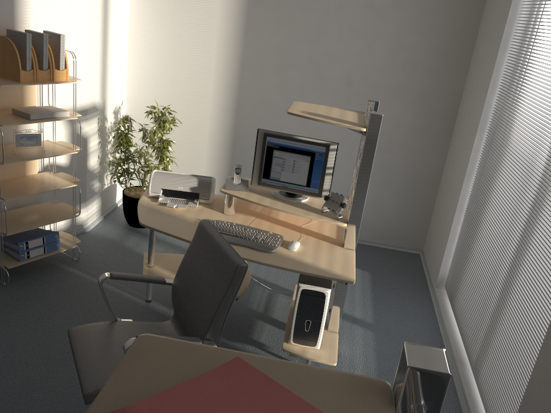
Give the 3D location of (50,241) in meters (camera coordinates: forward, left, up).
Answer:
(4.03, 1.64, -0.25)

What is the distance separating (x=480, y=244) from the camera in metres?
3.73

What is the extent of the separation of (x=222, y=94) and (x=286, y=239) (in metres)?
2.14

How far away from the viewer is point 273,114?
16.5 ft

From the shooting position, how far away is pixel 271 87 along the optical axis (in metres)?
4.96

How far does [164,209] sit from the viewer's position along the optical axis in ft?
11.6

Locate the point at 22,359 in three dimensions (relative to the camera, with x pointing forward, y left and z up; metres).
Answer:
(3.12, 1.43, -0.87)

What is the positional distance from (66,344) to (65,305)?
0.43m

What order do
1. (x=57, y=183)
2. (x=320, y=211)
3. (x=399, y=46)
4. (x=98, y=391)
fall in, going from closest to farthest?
(x=98, y=391), (x=320, y=211), (x=57, y=183), (x=399, y=46)

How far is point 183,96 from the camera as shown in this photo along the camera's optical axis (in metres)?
5.09

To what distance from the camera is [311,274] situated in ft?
9.79

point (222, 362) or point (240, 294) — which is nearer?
point (222, 362)

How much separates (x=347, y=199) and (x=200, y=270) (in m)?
1.50

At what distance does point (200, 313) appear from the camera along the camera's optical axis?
2.42 meters

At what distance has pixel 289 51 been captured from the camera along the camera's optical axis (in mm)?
4832

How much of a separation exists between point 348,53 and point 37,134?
102 inches

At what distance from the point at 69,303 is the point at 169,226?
1.00 metres

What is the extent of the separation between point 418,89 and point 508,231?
77.3 inches

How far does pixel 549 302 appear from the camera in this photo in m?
2.52

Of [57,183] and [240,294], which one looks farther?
[57,183]

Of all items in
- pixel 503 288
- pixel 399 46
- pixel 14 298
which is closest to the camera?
pixel 503 288

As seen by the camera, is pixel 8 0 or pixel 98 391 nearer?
pixel 98 391

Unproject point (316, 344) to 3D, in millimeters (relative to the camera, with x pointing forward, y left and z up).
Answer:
(3329, -248, -836)
